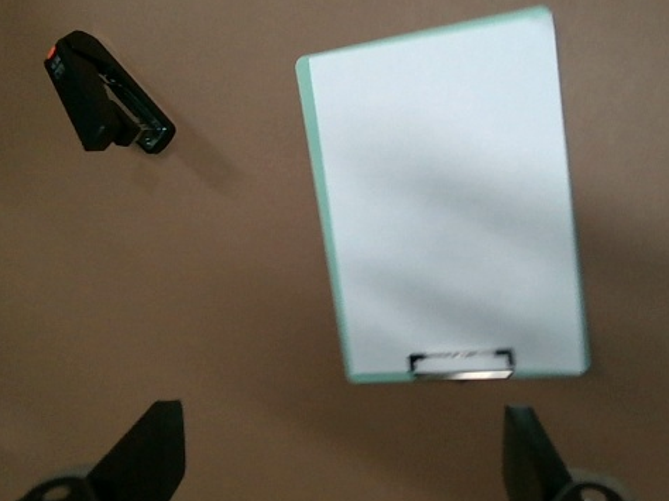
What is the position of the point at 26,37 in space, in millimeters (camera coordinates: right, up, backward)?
(-320, 222, -583)

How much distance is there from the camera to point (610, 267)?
1.426 ft

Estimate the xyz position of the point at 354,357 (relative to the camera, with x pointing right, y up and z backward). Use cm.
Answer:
(2.1, -10.2, -53.0)

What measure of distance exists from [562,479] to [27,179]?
649 mm

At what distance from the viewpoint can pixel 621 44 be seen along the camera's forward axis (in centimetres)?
39.6

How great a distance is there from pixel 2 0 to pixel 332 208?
1.363 feet

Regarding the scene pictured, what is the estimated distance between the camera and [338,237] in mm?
510

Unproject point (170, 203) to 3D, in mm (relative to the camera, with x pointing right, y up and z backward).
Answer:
(-165, 48, -567)

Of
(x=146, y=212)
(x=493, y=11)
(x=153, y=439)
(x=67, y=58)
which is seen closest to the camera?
(x=153, y=439)

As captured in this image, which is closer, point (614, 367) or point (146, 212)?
point (614, 367)

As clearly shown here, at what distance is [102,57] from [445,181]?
0.353 metres

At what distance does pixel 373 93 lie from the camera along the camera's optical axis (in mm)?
470

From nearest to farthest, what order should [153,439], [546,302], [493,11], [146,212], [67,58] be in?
[153,439]
[493,11]
[546,302]
[67,58]
[146,212]

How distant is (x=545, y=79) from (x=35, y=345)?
623 mm

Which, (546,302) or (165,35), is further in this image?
(165,35)

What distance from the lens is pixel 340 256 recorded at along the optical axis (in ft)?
1.684

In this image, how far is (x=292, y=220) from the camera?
52.4 centimetres

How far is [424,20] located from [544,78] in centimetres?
11.1

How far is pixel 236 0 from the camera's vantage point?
1.628 ft

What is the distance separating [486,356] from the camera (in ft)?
1.580

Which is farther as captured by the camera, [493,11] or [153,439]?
[493,11]

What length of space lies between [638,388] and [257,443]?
37.7 cm

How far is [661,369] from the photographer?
438 mm
